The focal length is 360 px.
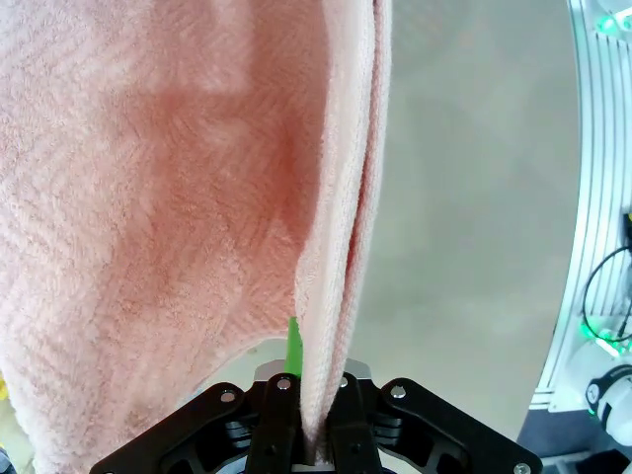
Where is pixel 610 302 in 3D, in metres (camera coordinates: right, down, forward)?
(0.635, 0.129, 0.578)

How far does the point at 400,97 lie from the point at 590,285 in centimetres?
54.8

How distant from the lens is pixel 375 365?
1.774 ft

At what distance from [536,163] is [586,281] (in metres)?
0.339

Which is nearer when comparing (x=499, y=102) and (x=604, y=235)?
(x=499, y=102)

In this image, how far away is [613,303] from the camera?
1.891ft

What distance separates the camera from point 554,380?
63.4 centimetres

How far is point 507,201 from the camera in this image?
1.501 feet

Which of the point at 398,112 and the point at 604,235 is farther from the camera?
the point at 604,235

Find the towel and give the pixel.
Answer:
(149, 197)

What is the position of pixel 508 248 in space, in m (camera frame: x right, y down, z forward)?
(0.279, 0.008, 0.470)

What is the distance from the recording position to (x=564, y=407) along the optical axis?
62.3 centimetres

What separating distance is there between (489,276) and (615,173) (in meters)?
0.401

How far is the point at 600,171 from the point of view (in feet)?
1.766

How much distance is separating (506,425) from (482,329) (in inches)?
8.46

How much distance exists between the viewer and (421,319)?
1.684 feet

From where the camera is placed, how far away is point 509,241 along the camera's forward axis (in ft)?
1.533

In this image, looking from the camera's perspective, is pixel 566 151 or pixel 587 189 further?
pixel 587 189
